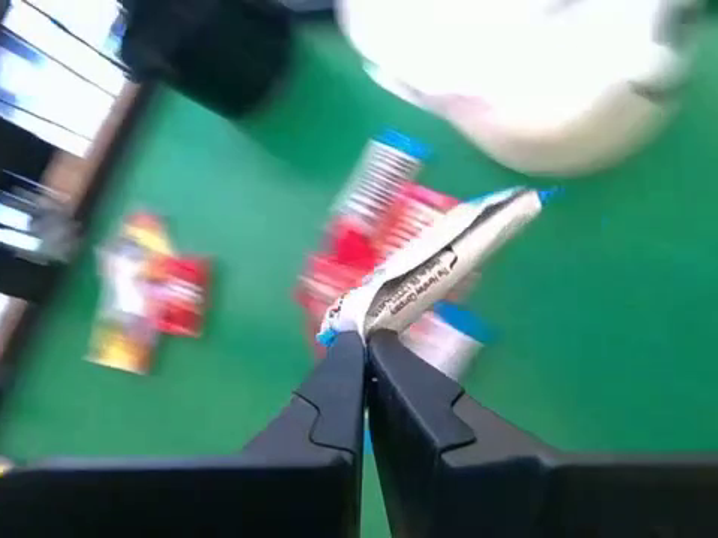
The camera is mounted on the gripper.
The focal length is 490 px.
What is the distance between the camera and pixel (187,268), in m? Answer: Pixel (187,268) sits about 0.415 meters away.
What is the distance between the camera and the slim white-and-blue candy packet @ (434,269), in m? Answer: The slim white-and-blue candy packet @ (434,269) sits about 0.123 meters away.
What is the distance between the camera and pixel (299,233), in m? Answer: Pixel (299,233) sits about 0.373 meters away.
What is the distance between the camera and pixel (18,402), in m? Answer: Pixel (18,402) sits about 0.532 meters away.
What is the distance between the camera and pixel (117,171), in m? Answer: Pixel (117,171) sits about 0.583 meters away.
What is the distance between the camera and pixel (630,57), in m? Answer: Pixel (630,57) sits about 0.197 meters away.
